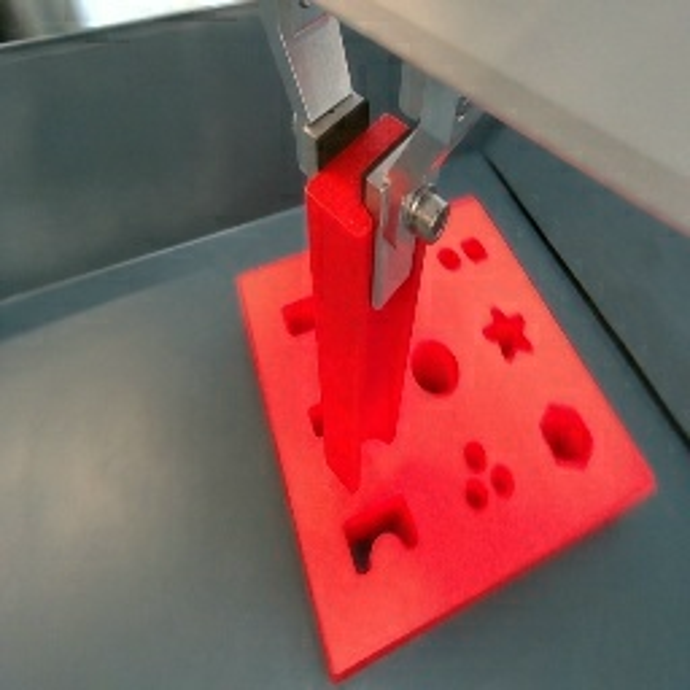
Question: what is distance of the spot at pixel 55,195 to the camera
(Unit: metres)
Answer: 0.362 m

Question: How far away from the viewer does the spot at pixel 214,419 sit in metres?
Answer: 0.339 m

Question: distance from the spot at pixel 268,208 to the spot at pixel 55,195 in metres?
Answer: 0.191 m

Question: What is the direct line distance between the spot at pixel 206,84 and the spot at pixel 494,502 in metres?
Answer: 0.341 m

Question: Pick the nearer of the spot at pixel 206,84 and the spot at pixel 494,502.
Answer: The spot at pixel 494,502

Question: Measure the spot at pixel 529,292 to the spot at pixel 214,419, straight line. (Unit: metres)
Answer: 0.269 m

